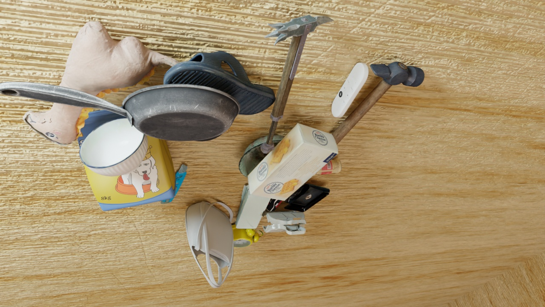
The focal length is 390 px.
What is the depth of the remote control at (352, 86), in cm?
80.1
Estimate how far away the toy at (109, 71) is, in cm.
66.3
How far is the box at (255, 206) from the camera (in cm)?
110.9
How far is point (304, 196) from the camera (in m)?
1.105
